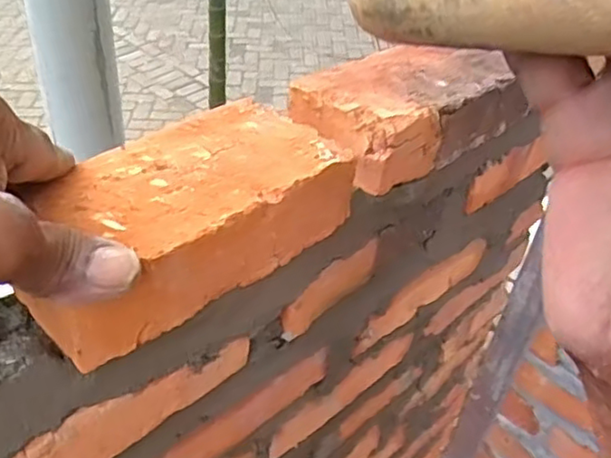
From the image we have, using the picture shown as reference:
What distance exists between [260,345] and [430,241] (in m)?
0.16

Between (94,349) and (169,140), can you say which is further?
(169,140)

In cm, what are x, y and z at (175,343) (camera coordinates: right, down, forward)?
(-5.8, 5.1, 28.8)

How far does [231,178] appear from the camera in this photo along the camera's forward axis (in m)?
0.30

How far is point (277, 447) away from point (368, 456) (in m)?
0.18

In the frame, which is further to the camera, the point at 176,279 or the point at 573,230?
the point at 176,279

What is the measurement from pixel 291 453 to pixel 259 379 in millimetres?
127

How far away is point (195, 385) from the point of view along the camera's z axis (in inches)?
12.42

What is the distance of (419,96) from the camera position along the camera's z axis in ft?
1.23

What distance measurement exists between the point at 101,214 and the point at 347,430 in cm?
32.2

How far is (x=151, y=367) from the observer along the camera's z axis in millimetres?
284

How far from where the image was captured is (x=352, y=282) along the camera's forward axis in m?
0.39

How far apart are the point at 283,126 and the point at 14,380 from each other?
176 millimetres

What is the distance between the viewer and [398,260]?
426 millimetres

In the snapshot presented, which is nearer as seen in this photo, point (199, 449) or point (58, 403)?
point (58, 403)

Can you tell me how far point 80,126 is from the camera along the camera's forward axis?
1877 mm

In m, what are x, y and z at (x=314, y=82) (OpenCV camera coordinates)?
(0.005, -0.086, 0.383)

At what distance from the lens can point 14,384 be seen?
0.798ft

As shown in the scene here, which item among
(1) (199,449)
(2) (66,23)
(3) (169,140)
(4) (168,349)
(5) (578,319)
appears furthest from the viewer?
(2) (66,23)

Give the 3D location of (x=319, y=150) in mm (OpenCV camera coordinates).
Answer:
(7, -38, 321)

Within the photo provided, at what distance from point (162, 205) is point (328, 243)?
0.333 ft

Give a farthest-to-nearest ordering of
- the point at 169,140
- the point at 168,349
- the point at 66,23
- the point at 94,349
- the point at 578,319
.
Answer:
the point at 66,23, the point at 169,140, the point at 168,349, the point at 94,349, the point at 578,319

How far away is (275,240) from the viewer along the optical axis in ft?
1.00
